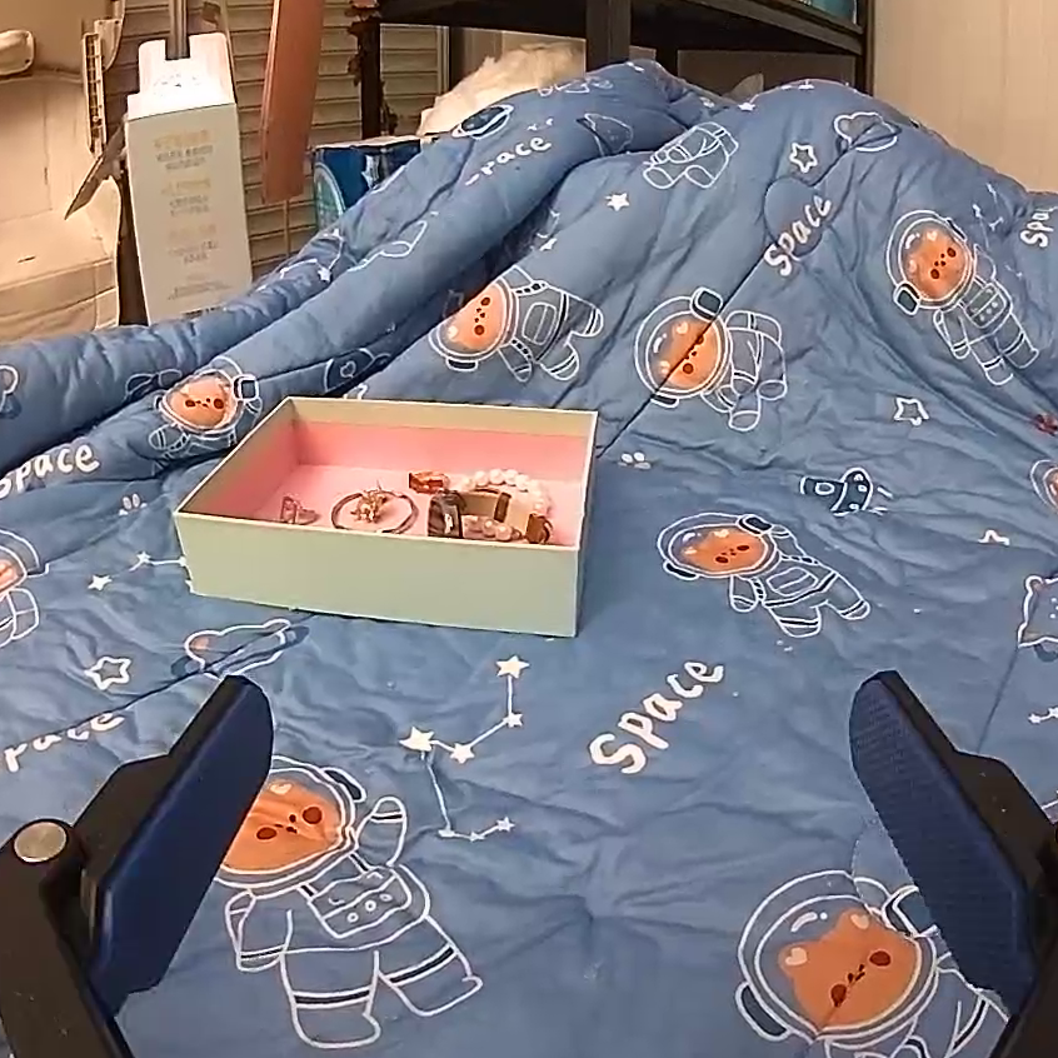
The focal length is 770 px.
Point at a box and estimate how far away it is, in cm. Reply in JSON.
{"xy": [312, 454], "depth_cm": 49.2}
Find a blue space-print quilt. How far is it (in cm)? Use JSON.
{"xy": [590, 973], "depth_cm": 19.3}
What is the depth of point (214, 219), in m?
0.685
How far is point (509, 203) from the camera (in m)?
0.560
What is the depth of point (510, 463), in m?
0.480
